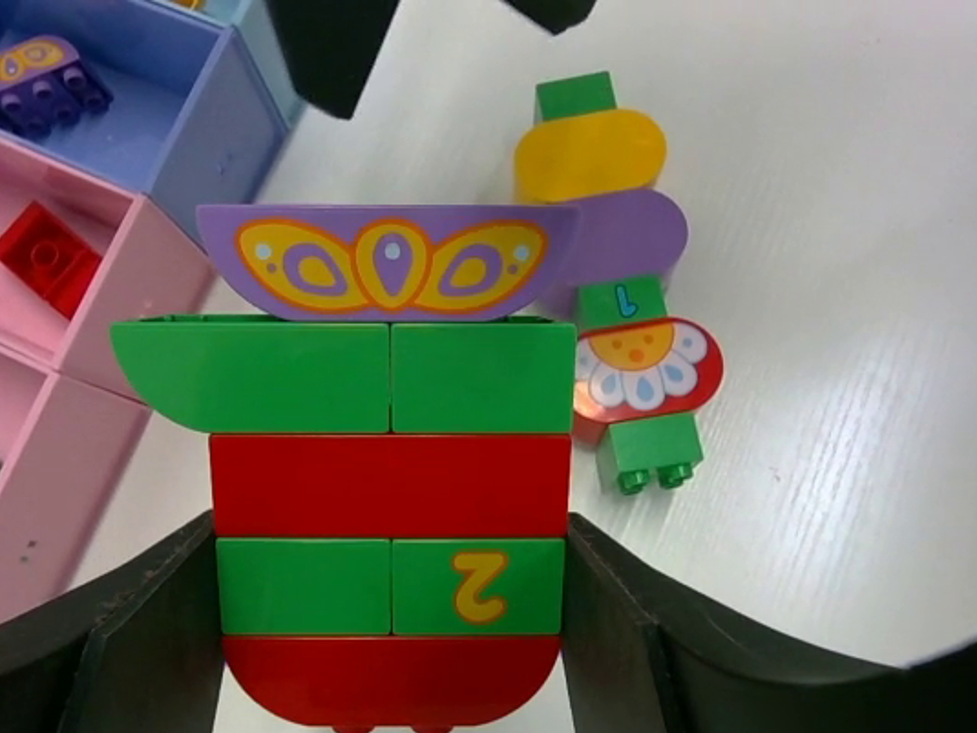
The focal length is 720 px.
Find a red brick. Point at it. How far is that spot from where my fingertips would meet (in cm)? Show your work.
Where the fingertips would meet: at (394, 528), depth ≈ 14.9 cm
Red brick: at (44, 256), depth ≈ 33.0 cm
Forward = object depth − fingertip depth = 33.0 − 14.9 = 18.1 cm
Right of the fingertips ≈ -17.1 cm
Down from the fingertips ≈ -10.3 cm
Straight-line distance = √(forward² + right² + down²) = √(18.1² + (-17.1)² + (-10.3)²) = 26.9 cm
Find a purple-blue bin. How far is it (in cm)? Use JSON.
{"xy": [147, 108], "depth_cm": 35.2}
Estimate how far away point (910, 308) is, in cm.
30.7
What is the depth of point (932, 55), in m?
0.321
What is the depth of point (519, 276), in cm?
12.0
